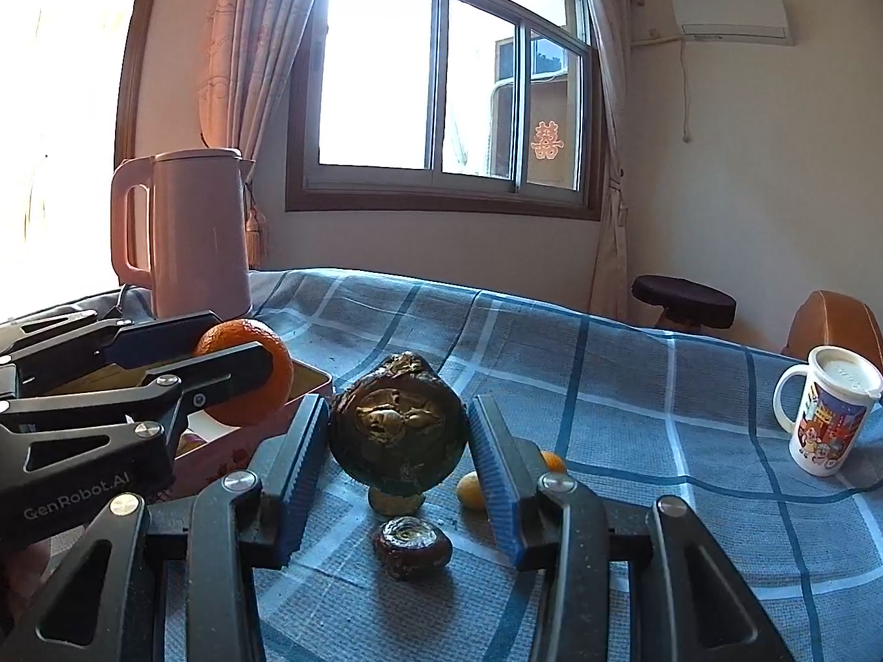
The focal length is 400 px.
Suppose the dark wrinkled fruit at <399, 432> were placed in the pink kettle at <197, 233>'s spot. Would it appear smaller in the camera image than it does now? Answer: yes
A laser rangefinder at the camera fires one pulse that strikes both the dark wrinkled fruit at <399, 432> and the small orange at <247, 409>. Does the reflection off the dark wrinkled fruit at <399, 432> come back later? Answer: no
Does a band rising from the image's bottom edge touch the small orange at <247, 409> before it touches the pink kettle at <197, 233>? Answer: yes
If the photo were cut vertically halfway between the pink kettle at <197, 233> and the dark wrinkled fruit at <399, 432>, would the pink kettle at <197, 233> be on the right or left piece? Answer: left
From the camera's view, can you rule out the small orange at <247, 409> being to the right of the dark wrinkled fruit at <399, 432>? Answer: yes
